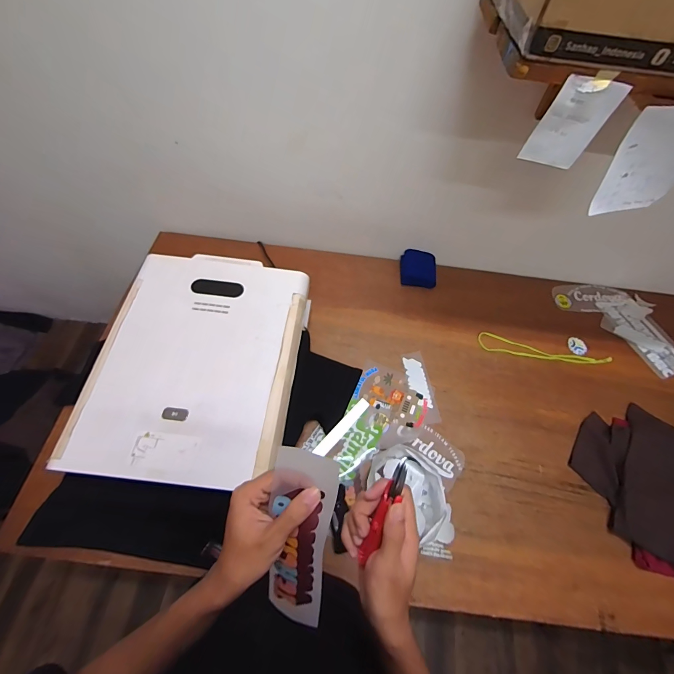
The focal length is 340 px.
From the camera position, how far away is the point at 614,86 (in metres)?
0.398

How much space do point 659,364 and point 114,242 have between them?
2190 mm

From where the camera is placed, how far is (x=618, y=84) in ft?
1.302

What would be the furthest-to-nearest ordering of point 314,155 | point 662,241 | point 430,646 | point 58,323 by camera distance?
point 58,323 > point 430,646 > point 662,241 > point 314,155

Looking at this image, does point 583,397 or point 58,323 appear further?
point 58,323

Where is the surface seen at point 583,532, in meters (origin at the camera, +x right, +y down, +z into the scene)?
(0.548, 0.434, 0.747)

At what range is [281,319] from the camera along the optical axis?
76.0cm

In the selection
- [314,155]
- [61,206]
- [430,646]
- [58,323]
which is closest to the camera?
[314,155]

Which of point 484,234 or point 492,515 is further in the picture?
point 484,234

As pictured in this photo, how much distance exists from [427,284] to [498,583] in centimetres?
76.2

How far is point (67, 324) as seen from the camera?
1716mm

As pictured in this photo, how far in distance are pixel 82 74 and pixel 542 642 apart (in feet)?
9.153

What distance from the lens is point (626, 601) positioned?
27.43 inches

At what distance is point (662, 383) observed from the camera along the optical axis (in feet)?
3.069

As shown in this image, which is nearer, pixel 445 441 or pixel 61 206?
pixel 445 441

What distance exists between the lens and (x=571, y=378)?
3.044ft

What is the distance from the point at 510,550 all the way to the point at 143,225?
1.913 m

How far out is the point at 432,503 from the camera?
0.730 metres

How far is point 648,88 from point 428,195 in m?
0.597

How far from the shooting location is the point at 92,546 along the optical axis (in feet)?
2.266

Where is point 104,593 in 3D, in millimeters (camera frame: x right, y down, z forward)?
(-852, 940, 1230)

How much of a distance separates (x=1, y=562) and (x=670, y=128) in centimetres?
213.7

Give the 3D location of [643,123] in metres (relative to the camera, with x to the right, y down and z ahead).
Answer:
(0.389, -0.272, 0.427)
